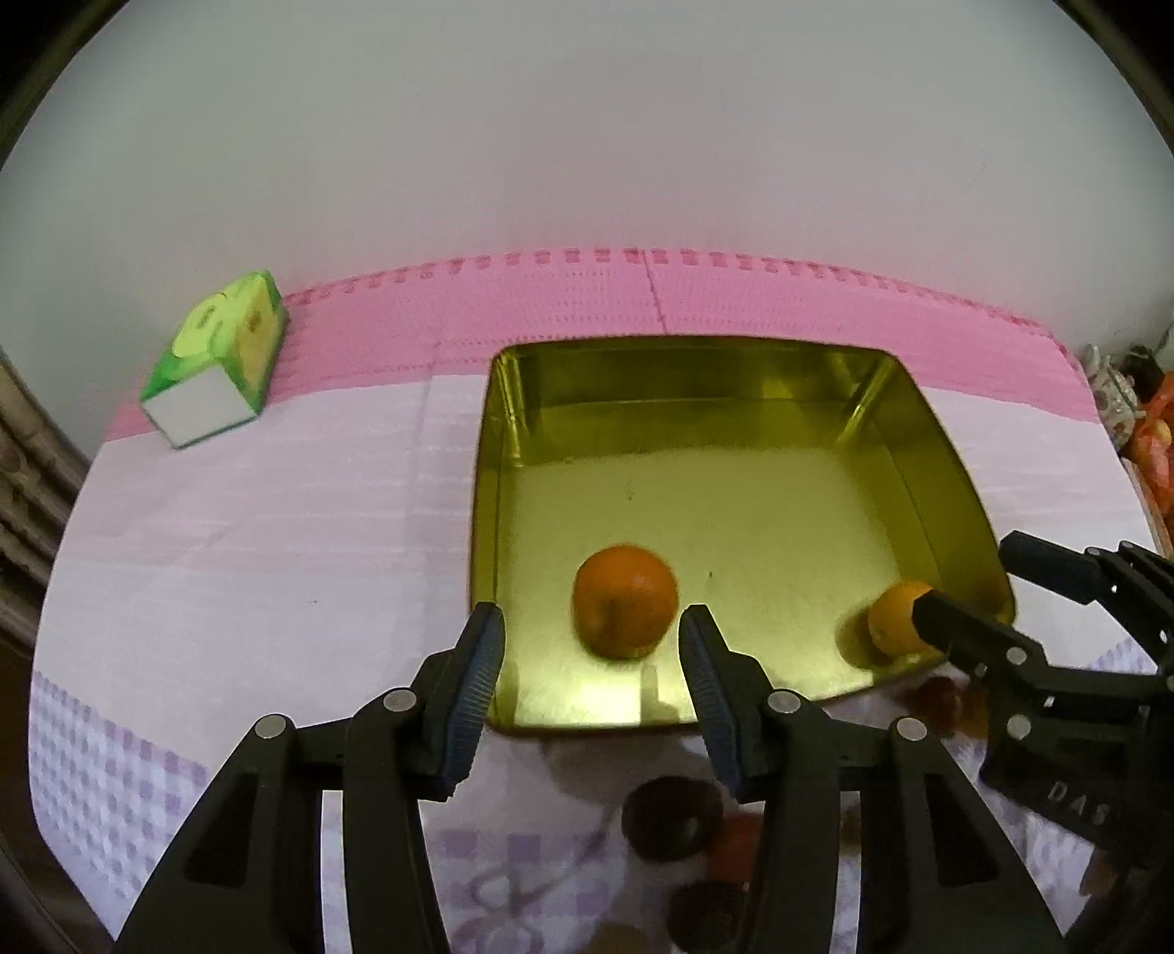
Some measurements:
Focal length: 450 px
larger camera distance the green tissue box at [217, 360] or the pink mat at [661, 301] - The pink mat
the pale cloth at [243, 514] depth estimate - 214 mm
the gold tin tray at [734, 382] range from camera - 240 mm
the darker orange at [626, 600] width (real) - 41 mm
